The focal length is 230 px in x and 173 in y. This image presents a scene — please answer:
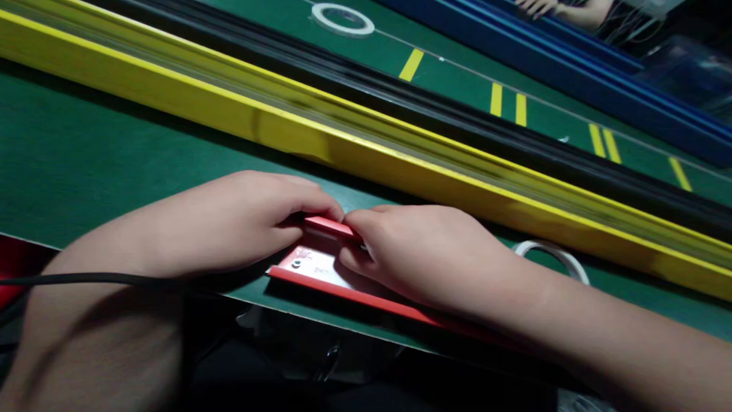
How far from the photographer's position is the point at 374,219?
15.5 centimetres

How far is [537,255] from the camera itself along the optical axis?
307mm

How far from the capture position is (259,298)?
163mm

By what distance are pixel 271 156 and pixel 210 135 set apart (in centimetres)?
6.5

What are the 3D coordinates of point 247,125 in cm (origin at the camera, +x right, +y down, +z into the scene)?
(-11.0, -9.7, 21.8)

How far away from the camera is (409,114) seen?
0.277 m

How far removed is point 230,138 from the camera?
9.23 inches

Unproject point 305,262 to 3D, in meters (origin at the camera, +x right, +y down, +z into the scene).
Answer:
(-0.051, 0.064, 0.187)

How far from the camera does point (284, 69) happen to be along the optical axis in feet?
0.863

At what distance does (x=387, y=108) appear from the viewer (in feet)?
0.901

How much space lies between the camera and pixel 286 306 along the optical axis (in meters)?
0.166

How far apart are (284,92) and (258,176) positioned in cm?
15.6

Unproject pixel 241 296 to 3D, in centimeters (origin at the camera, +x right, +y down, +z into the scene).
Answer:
(-9.4, 9.0, 16.1)

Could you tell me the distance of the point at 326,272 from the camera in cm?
18.8
